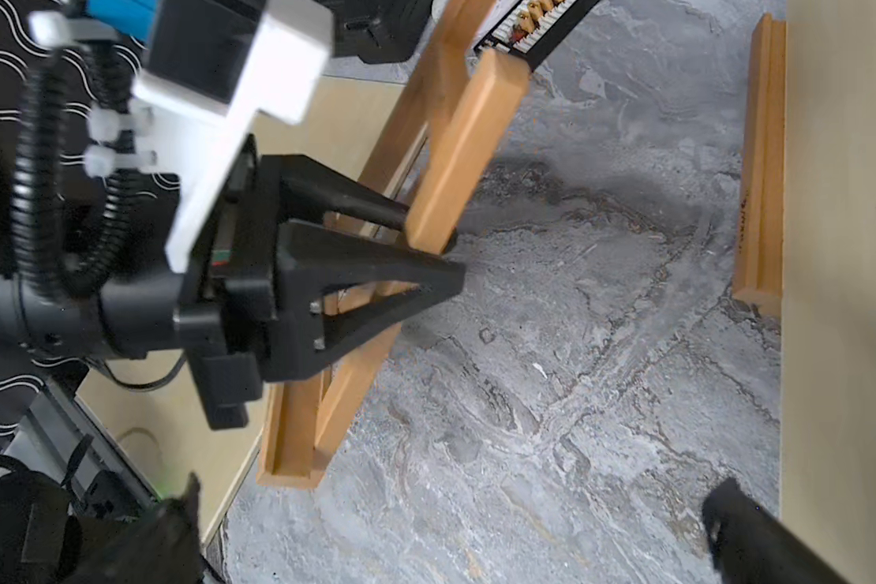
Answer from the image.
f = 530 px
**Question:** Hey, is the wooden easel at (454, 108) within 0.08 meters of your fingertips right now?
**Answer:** nope

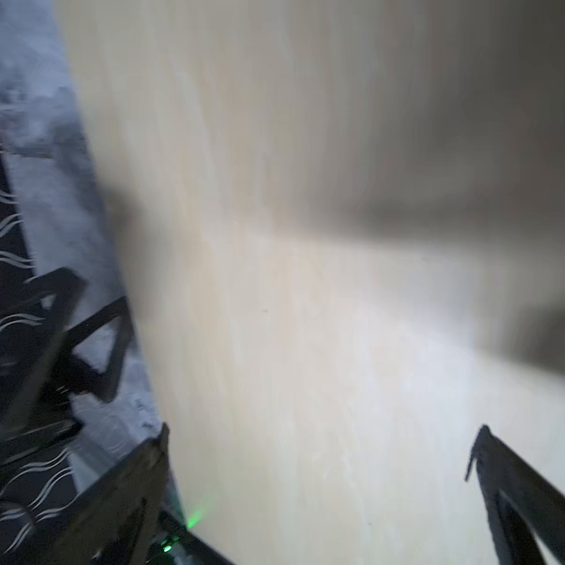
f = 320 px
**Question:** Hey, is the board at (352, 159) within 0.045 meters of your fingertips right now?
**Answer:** nope

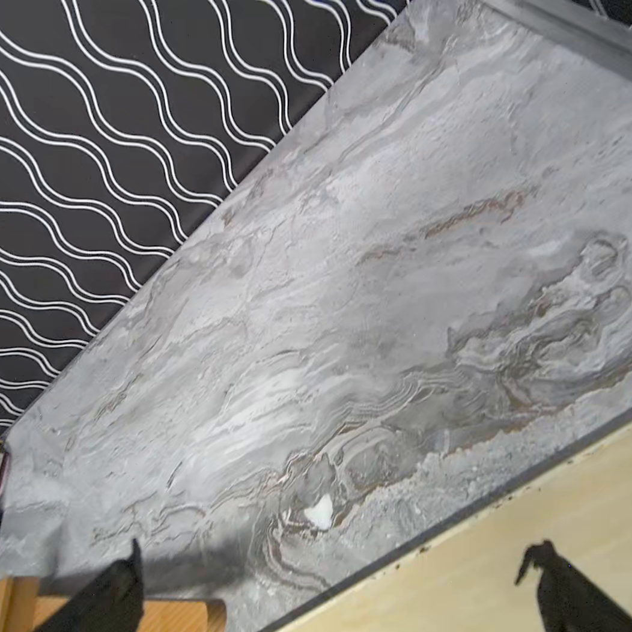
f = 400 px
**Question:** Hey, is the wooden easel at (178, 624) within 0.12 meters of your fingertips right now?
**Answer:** nope

